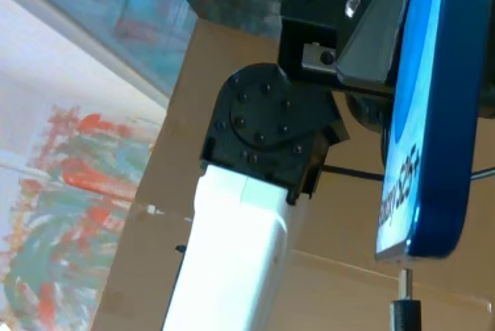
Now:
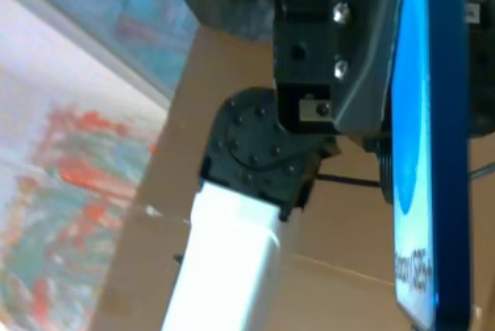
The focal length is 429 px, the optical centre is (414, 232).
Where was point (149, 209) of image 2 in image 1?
[150, 208]
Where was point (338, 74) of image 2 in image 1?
[349, 12]
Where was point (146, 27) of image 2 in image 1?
[147, 27]
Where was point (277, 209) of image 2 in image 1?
[284, 191]
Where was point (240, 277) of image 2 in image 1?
[239, 267]
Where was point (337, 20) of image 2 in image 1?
out of view
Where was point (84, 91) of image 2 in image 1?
[86, 93]
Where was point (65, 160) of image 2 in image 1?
[68, 163]
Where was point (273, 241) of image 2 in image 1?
[280, 226]
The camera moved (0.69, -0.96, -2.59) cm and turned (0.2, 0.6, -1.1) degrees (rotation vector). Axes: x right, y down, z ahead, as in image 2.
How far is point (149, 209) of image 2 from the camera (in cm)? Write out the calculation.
In image 1: (150, 208)
Lens distortion: small
Without the rotation = (150, 208) rotated by (-0.2, -0.6, 1.1) degrees = (144, 204)
Disparity in x = 144 - 149 = -5 px, too small to triangulate
Estimated depth: about 90.6 cm
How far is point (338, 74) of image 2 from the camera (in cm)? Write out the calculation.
In image 1: (349, 12)
Lens distortion: small
Without the rotation = (349, 12) rotated by (-0.2, -0.6, 1.1) degrees = (349, 12)
Disparity in y = 12 - 74 = -62 px
Pixels from centre = 12 - 232 = -220 px
Depth = (focal length * move down - pixels from centre * move ahead) / disparity = (429 * (-0.96) - (-220) * (-2.59)) / (-62) = (-411.84 - 569.8) / (-62) = -981.64 / (-62) = 15.8 cm
